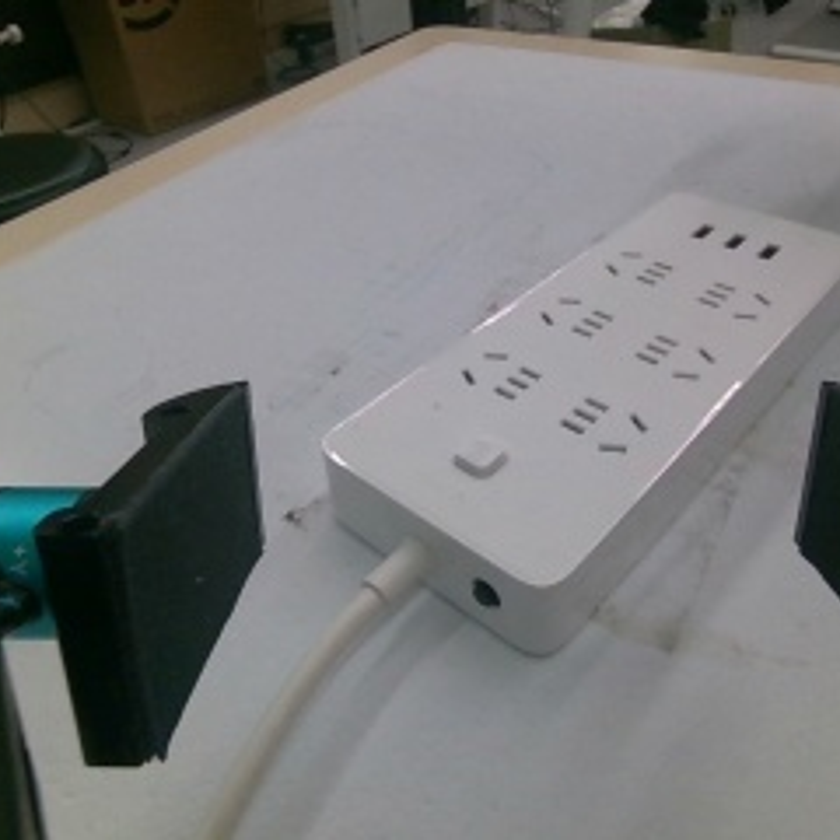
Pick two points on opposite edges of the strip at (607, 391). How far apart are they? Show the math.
True size ≈ 9.1 cm
Edges: (506, 305), (706, 475)
Size in the image = √((706 - 506)² + (475 - 305)²) = 262 px
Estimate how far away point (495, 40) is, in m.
0.656
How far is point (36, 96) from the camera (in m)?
2.465
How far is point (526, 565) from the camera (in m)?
0.185
